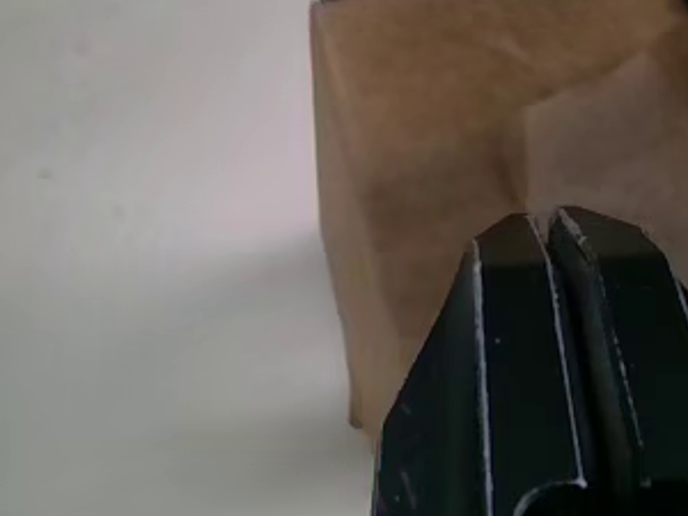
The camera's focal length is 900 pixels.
**Question:** What's the distance from my viewpoint to the box at pixel (427,124) (mm)? Number only.
**Answer:** 112

**Question:** What's the distance from my viewpoint to the spot at (579,466) (mm)? Number only.
**Answer:** 61

**Question:** What's the distance from my viewpoint to the spot at (684,237) (mm)? Number only.
**Answer:** 96

**Question:** What's the distance from my viewpoint to the spot at (604,177) (mm)? Number only.
**Answer:** 105

**Question:** What's the distance from my viewpoint to the spot at (471,258) (mm)? Number only.
**Answer:** 88

**Question:** What's the distance from my viewpoint to the spot at (413,313) (mm)? Number only.
**Answer:** 106

**Question:** does the spot at (379,209) sit further than 150 millimeters away from the lens
Write 1 for yes and 0 for no.
**Answer:** 0

